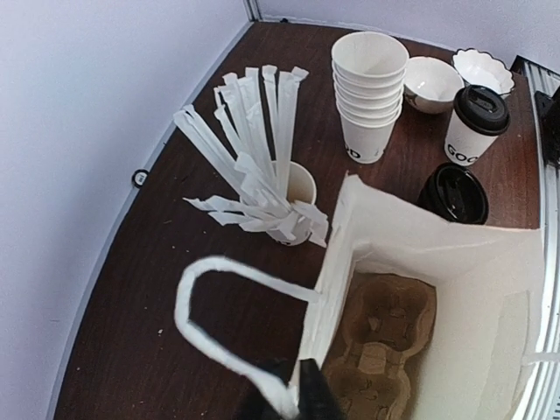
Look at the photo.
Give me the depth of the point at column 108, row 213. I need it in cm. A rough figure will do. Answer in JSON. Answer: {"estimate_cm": 49}
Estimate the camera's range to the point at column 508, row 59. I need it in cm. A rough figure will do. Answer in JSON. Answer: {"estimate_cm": 52}
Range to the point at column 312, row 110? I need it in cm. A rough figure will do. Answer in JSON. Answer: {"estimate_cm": 51}
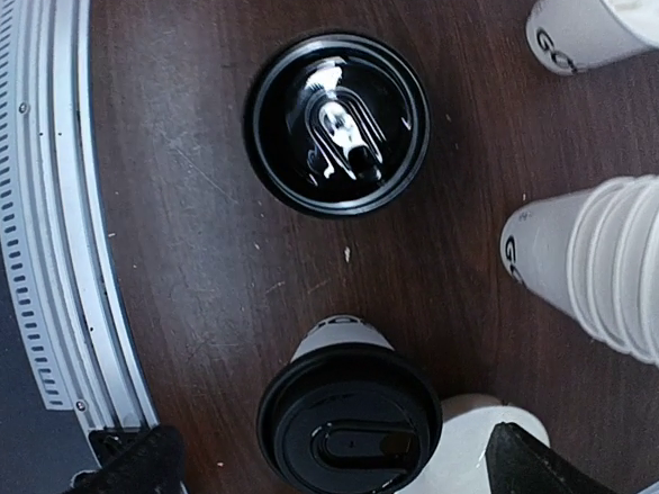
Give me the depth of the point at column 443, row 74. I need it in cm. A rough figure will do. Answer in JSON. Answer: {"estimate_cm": 26}
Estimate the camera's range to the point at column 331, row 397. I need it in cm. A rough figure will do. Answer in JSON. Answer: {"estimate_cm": 15}
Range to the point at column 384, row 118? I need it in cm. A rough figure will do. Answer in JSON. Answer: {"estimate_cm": 17}
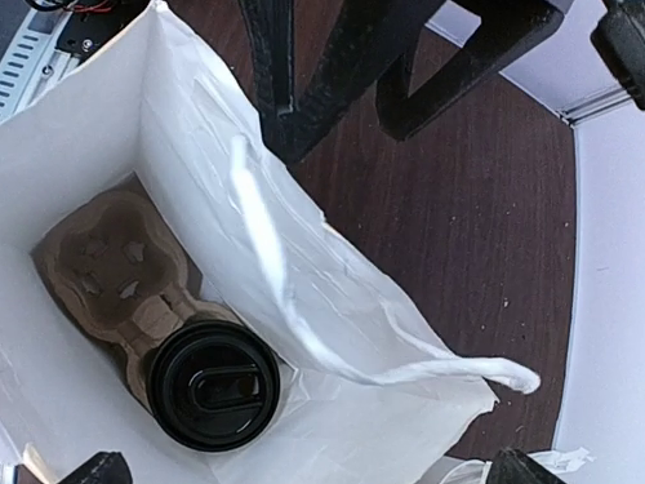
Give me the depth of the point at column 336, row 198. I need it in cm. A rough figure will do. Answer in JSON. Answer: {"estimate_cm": 46}
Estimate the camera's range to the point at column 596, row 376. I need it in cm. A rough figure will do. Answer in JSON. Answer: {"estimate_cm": 58}
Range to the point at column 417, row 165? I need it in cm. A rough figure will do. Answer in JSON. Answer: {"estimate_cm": 52}
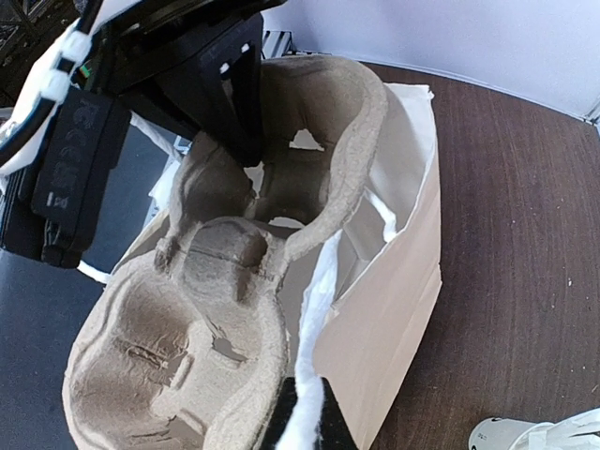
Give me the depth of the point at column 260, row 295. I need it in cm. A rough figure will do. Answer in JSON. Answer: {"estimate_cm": 11}
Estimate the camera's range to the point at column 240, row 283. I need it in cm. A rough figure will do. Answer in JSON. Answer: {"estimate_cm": 12}
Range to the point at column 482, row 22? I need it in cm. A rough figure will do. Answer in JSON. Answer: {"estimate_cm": 43}
